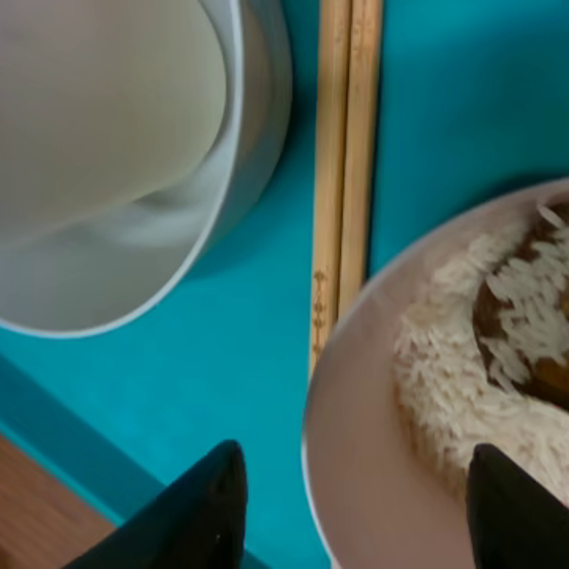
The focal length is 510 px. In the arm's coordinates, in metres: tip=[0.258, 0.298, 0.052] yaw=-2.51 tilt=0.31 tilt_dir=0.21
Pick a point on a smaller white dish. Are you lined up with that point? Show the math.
Smaller white dish: at (367, 427)
Where the gripper would land: (391, 390)
Error right in the picture ~ -0.005 m
Error up in the picture ~ -0.008 m
Picture right, in the arm's axes = (cos(yaw), sin(yaw)) = (cos(-2.51), sin(-2.51)) = (-0.807, -0.590)
Picture up, in the arm's axes = (-sin(yaw), cos(yaw)) = (0.590, -0.807)
Move = error right * picture right + error up * picture up = -0.005 * (-0.807, -0.590) + (-0.008) * (0.590, -0.807) = (-0.001, 0.009) m
Goal = tip + move = (0.258, 0.298) + (-0.001, 0.009) = (0.257, 0.307) m
Length of the move = sqrt((-0.001)**2 + 0.009**2) = 0.009 m
Lined up (within 0.02 m)? 0.009 < 0.02, so yes
